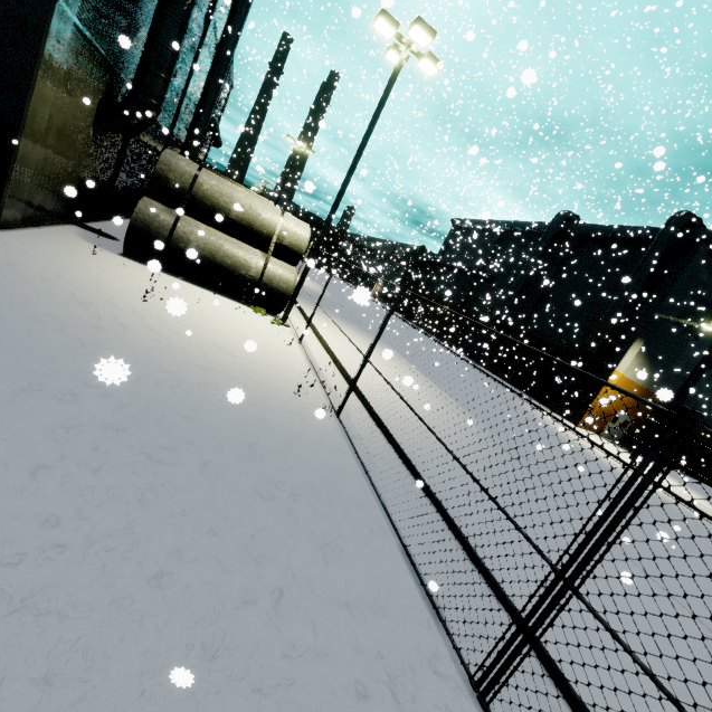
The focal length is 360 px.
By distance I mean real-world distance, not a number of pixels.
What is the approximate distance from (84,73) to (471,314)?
3880cm

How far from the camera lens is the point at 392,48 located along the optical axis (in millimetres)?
11741

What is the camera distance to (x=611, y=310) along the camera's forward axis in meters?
26.3

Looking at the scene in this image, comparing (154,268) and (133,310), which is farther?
(133,310)

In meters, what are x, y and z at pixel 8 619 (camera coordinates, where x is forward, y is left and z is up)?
(2.23, 2.18, -1.65)

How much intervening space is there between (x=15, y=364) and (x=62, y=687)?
3.88 meters

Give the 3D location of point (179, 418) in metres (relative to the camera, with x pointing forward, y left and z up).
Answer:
(4.98, 2.46, -0.87)

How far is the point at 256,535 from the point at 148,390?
2.86 metres

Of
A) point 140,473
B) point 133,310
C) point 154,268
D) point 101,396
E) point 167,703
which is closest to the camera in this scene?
point 167,703

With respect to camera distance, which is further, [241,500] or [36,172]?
[36,172]

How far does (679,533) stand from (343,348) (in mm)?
13764

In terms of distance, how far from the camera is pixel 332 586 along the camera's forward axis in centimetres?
362

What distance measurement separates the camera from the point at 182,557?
10.3 feet

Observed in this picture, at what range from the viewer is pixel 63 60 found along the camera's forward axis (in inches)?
328

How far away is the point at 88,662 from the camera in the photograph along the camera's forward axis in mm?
2227

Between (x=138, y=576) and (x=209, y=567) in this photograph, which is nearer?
(x=138, y=576)

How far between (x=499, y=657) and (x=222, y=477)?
332cm

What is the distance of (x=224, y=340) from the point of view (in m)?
8.73

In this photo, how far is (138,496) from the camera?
3.50 meters

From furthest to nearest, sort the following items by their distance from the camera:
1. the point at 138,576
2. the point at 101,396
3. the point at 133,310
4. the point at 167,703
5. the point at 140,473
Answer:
the point at 133,310 > the point at 101,396 > the point at 140,473 > the point at 138,576 > the point at 167,703

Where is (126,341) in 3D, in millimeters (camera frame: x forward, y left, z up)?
(6341, 4075, 256)

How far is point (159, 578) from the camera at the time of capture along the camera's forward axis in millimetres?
2895

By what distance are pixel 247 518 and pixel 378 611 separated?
1.65m
